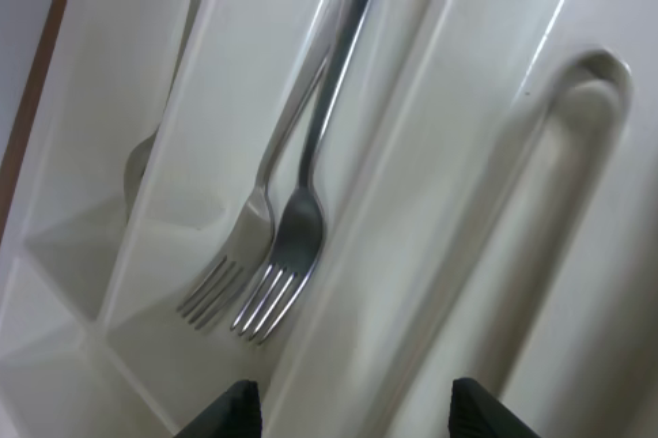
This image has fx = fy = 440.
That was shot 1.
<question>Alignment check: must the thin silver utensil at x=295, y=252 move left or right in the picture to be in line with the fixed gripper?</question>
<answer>right</answer>
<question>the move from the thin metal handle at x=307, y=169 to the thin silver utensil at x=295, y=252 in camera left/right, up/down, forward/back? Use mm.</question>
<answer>5 mm to the left; 36 mm down; 1 mm forward</answer>
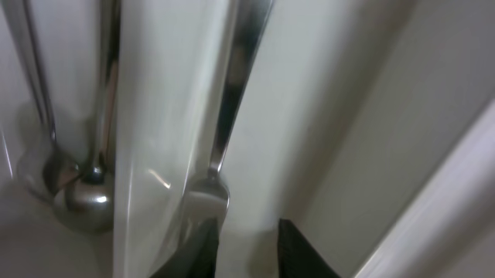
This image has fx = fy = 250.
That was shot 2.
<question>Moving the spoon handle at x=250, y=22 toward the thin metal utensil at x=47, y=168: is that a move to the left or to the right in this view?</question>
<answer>left</answer>
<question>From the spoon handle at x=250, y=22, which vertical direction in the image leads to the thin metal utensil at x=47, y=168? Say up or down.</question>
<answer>down</answer>
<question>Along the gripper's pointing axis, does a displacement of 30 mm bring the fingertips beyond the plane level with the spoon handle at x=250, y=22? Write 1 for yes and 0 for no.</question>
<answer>0</answer>
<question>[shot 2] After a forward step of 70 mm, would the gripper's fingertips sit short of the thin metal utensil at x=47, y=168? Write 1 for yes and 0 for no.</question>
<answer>0</answer>
